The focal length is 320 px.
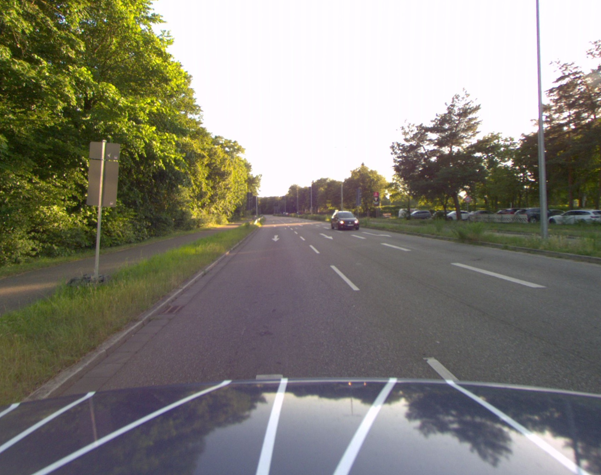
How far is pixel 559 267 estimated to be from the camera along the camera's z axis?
8.93 metres

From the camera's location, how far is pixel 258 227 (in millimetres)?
36382

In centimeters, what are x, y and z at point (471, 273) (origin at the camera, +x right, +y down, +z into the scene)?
(427, 89, 840)

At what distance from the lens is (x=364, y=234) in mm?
21794

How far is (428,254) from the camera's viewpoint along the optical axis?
12.1 meters

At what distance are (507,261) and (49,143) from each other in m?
14.7

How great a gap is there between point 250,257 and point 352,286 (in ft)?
20.1

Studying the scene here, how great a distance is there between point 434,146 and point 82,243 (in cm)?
3781

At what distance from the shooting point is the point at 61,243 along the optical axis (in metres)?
11.0

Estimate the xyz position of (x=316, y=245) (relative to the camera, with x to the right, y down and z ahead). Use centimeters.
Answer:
(73, 35, 1622)

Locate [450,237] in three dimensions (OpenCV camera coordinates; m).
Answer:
(7.35, -0.06, 16.31)

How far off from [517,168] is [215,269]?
53.6 meters

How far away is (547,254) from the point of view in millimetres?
10256

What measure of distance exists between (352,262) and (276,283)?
12.3 ft

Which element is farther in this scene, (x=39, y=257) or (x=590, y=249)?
(x=39, y=257)

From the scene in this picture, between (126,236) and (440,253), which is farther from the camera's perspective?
(126,236)

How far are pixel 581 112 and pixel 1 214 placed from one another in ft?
165

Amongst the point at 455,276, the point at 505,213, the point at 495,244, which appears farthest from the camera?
the point at 505,213

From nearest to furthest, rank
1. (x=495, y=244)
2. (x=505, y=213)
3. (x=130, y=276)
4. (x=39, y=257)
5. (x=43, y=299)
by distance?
(x=43, y=299), (x=130, y=276), (x=39, y=257), (x=495, y=244), (x=505, y=213)

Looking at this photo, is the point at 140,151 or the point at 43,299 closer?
the point at 43,299

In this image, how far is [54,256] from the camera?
10271mm

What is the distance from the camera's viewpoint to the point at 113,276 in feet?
27.8

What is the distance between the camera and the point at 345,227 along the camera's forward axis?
26.8 metres
